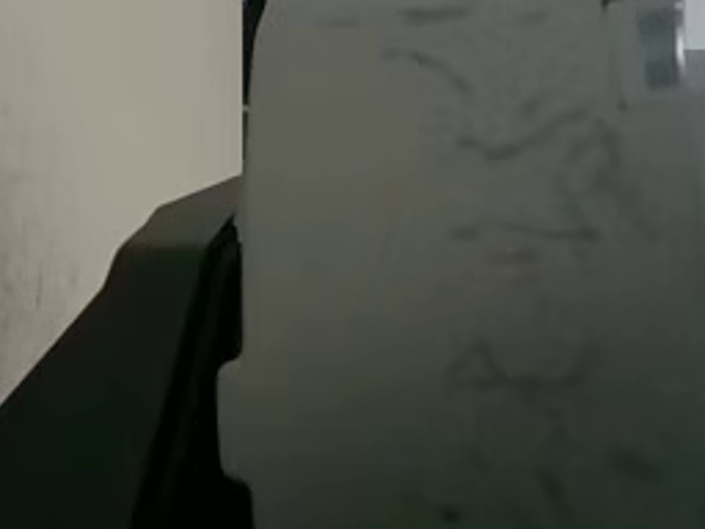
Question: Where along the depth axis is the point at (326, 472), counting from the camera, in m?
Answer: about 0.064 m

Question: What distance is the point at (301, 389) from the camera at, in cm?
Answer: about 6.5 cm

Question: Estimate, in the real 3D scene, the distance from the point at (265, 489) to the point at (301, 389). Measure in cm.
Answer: about 0.6 cm

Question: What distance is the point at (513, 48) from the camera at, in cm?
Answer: about 7.2 cm

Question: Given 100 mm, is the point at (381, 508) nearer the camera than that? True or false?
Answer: true

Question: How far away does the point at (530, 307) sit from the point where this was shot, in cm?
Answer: about 6.3 cm

